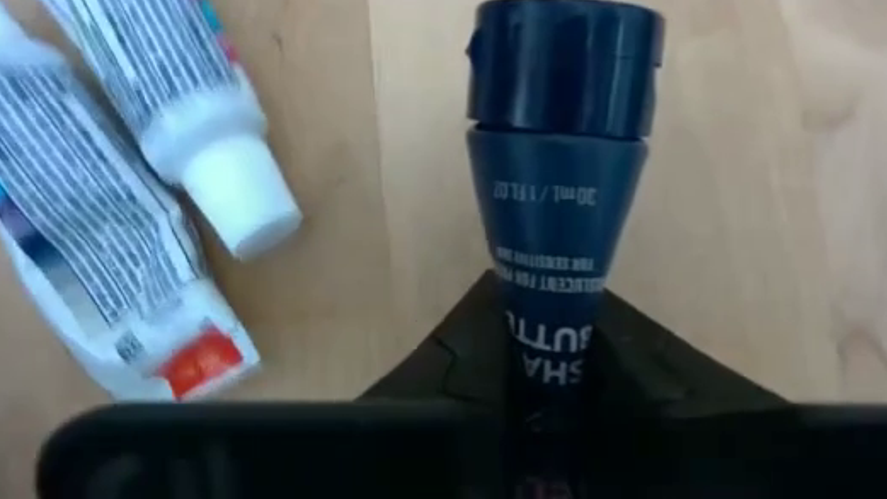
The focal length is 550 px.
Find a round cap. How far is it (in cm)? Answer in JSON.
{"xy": [566, 57], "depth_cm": 6.9}
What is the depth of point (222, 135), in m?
0.101
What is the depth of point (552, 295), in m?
0.076
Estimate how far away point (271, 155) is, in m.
0.109
